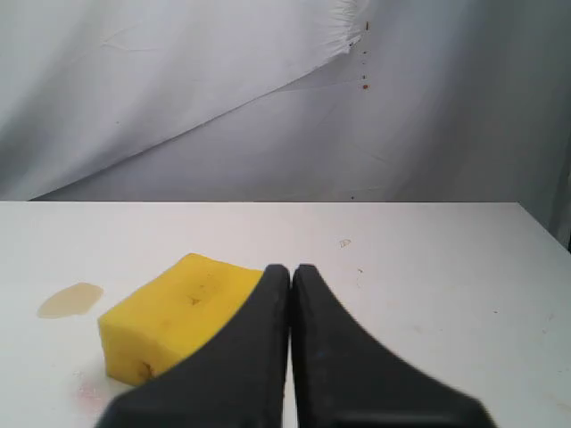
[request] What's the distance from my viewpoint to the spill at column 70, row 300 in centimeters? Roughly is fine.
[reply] Around 49cm
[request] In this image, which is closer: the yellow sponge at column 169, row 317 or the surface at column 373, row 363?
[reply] The surface at column 373, row 363
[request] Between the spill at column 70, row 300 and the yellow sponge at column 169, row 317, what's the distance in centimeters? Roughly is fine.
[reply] Around 20cm
